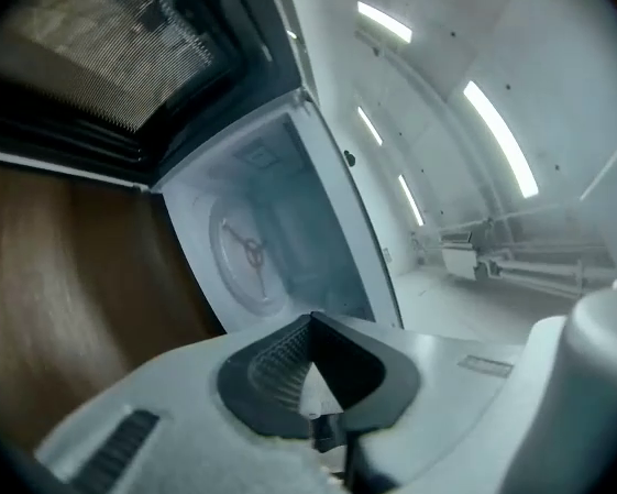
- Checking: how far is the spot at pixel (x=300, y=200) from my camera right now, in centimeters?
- 41.8 centimeters
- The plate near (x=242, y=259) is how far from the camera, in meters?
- 0.287 meters
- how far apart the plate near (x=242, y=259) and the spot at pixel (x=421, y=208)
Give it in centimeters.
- 481.8 centimeters
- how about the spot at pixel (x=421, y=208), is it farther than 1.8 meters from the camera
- Yes
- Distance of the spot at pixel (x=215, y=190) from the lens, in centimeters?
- 25.3 centimeters
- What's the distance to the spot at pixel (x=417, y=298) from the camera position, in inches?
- 118.6 inches
